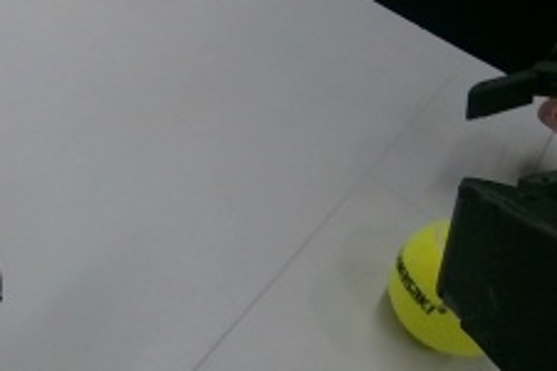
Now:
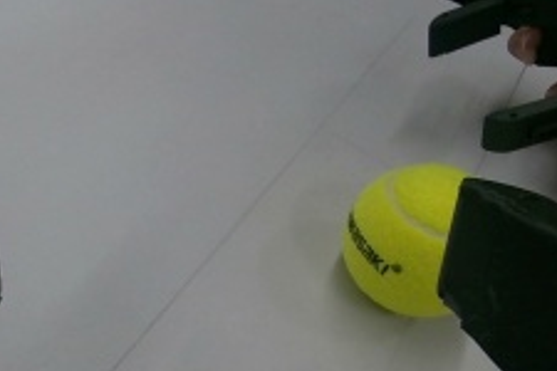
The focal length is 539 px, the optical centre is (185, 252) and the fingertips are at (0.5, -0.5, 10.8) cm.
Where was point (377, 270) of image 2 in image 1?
[423, 310]
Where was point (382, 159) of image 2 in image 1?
[421, 208]
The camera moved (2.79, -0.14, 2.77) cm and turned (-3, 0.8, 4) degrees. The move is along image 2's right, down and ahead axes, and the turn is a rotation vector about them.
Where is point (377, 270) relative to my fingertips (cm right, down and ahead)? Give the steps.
Same point in image 1: (423, 310)
Lens distortion: small
Without the rotation = (423, 310) rotated by (3, -0.8, -4) degrees = (416, 265)
Disparity in x = 416 − 377 = 39 px
Pixels from centre = 416 − 185 = 231 px
Depth = (focal length × move right − pixels from centre × move ahead) / disparity = (539 × 2.79 − 231 × 2.77) / 39 = (1503.81 − 639.87) / 39 = 863.94 / 39 = 22.2 cm
Right of the camera = (x − centre x) × depth / focal length = (377 − 185) × 22.2 / 539 = 7.9 cm
Down from the camera = (y − centre y) × depth / focal length = (270 − 252) × 22.2 / 539 = 0.7 cm
Offset = (right, down, depth) − fingertips = (7.9, 0.7, 22.2) − (0.5, -0.5, 10.8) = (7.4, 1.2, 11.4) cm
Between the fingers? no
